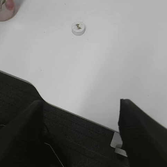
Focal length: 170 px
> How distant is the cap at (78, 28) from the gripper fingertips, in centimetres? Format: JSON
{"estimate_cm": 28.3}
